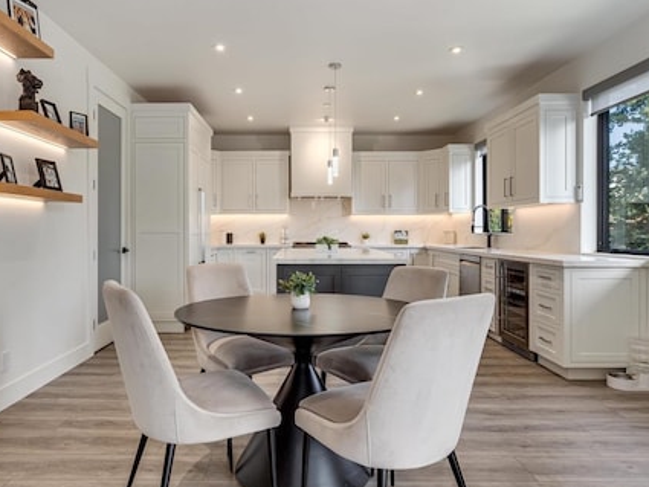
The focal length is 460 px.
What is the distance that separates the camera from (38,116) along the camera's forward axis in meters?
2.64

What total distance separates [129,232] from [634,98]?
4708 millimetres

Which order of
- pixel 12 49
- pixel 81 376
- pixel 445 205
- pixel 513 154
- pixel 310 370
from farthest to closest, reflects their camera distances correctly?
pixel 445 205 → pixel 513 154 → pixel 81 376 → pixel 12 49 → pixel 310 370

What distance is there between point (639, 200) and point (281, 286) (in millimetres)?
2967

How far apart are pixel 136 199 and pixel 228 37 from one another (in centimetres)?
213

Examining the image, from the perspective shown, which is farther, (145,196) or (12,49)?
(145,196)

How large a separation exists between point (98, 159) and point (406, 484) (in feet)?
11.9

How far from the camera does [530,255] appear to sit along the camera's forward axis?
4.13m

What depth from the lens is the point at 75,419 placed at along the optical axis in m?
2.71

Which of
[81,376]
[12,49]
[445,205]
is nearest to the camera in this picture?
[12,49]

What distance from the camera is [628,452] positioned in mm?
2486

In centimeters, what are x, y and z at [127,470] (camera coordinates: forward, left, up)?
(215, 93, -106)

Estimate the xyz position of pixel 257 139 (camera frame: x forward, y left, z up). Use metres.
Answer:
(7.19, 1.08, 1.65)

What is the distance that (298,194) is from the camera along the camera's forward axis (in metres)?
6.83

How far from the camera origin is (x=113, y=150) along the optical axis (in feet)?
14.6

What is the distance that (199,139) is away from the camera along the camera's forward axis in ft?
17.9

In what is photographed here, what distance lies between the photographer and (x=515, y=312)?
173 inches

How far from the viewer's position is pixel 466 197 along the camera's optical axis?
6.73 metres

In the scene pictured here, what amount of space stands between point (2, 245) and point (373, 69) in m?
3.38

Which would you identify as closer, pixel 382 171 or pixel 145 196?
pixel 145 196

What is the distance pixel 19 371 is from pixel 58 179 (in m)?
1.34

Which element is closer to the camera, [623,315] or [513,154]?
[623,315]

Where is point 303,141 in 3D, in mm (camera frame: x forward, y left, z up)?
(6756, 332, 1520)
